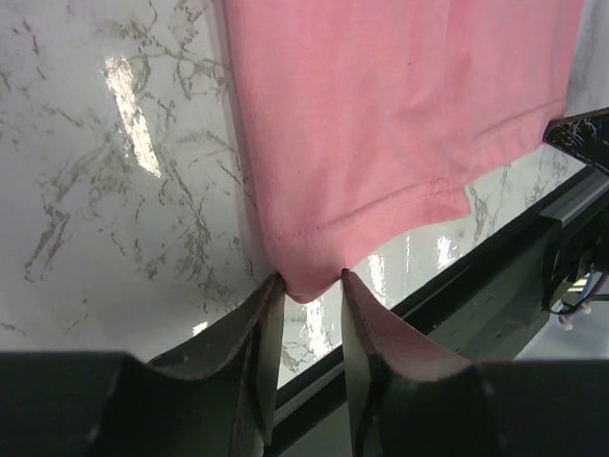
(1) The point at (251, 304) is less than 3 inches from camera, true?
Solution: no
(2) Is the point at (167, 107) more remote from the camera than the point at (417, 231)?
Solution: no
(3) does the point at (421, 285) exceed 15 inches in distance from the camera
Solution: no
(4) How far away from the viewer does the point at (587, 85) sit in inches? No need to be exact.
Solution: around 11 inches
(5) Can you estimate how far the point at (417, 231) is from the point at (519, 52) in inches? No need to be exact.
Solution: around 4 inches
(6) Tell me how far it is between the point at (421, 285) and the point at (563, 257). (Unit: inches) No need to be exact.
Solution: around 8 inches
